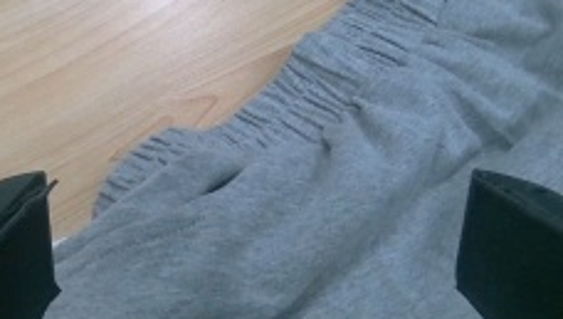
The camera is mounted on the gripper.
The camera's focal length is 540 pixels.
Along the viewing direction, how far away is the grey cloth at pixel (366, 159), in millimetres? 210
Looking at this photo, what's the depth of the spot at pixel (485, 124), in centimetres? 24.9
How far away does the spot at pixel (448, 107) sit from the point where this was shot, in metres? 0.245
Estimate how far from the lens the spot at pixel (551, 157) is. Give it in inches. 8.8
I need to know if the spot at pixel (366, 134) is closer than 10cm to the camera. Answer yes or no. No
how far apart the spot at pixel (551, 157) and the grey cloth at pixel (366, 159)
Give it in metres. 0.073
